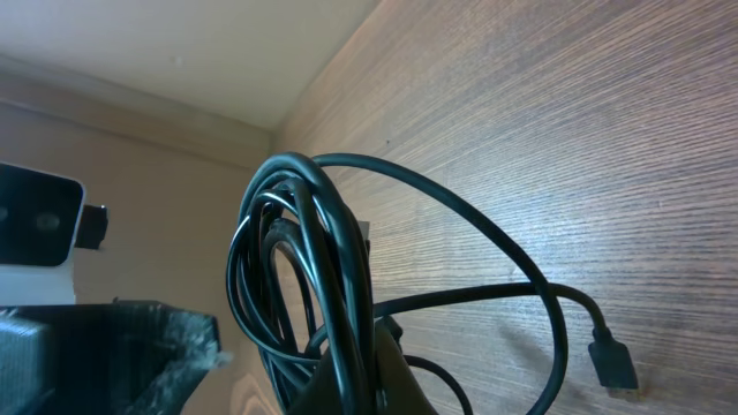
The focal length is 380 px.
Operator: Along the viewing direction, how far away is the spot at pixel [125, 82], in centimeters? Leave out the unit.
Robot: 76.9
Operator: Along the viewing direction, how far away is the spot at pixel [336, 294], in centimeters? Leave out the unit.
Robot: 7.4
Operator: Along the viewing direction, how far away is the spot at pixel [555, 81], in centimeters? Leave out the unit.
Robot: 23.7
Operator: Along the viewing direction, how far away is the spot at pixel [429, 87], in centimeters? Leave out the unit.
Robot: 36.1
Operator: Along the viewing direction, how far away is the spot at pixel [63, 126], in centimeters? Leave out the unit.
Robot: 74.6
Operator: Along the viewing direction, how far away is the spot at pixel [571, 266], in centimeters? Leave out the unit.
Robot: 20.5
